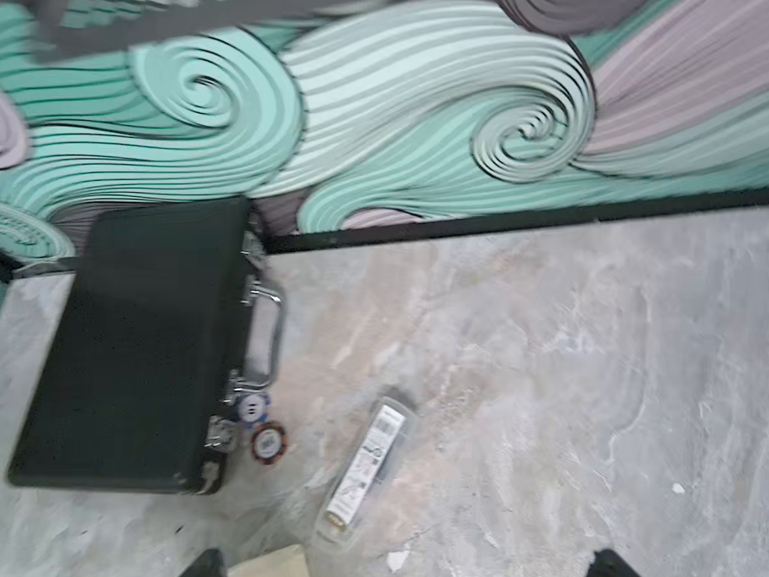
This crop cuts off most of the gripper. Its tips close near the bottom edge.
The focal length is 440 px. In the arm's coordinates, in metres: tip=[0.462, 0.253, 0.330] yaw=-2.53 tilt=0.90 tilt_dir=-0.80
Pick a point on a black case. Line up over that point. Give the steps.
Black case: pixel (139, 383)
Where the gripper would land: (470, 549)
Offset right in the image: about -0.317 m
Offset up in the image: about 0.135 m
Image right, in the arm's axes = (cos(yaw), sin(yaw)) = (cos(-2.53), sin(-2.53)) = (-0.819, -0.574)
Image up, in the arm's axes = (-sin(yaw), cos(yaw)) = (0.574, -0.819)
Move = offset right * image right + offset up * image up = -0.317 * (-0.819, -0.574) + 0.135 * (0.574, -0.819) = (0.337, 0.071) m
Target = tip + move = (0.462, 0.253) + (0.337, 0.071) = (0.799, 0.324) m
Distance to move = sqrt(0.337^2 + 0.071^2) = 0.344 m
Lined up already (within 0.02 m)? 0.344 >= 0.02, so no
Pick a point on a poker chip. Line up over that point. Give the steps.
Poker chip: pixel (271, 435)
Where the gripper would land: (470, 549)
Offset right in the image: about -0.202 m
Offset up in the image: about 0.097 m
Image right, in the arm's axes = (cos(yaw), sin(yaw)) = (cos(-2.53), sin(-2.53)) = (-0.819, -0.574)
Image up, in the arm's axes = (-sin(yaw), cos(yaw)) = (0.574, -0.819)
Move = offset right * image right + offset up * image up = -0.202 * (-0.819, -0.574) + 0.097 * (0.574, -0.819) = (0.221, 0.037) m
Target = tip + move = (0.462, 0.253) + (0.221, 0.037) = (0.683, 0.290) m
Distance to move = sqrt(0.221^2 + 0.037^2) = 0.224 m
Lined up already (within 0.02 m)? 0.224 >= 0.02, so no
